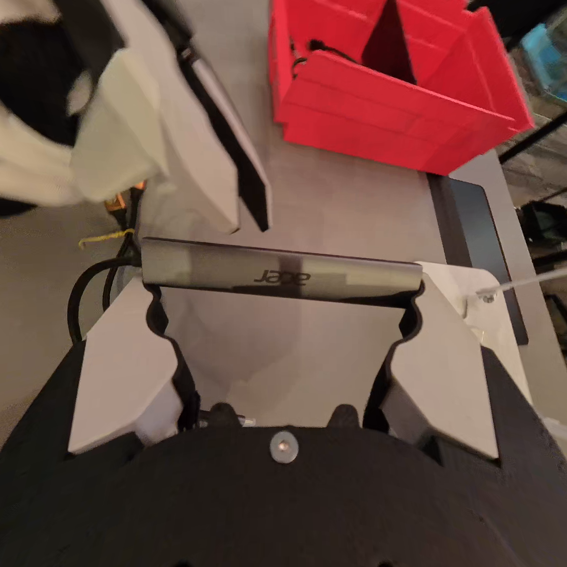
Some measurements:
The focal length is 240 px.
<question>What is the distance between the camera and the spot at (431, 125)? (Unit: centimetres) Leave out the unit.</question>
<answer>27.3</answer>
<question>For this image, determine the depth of the spot at (264, 220). (Unit: centimetres) Leave out the unit.</question>
<answer>12.5</answer>
<question>More than 30 centimetres between the camera and the spot at (208, 306)? Answer yes or no.</question>
<answer>no</answer>
<question>What's the depth of the spot at (49, 334) in this frame? (Unit: centimetres) Leave out the unit.</question>
<answer>17.7</answer>
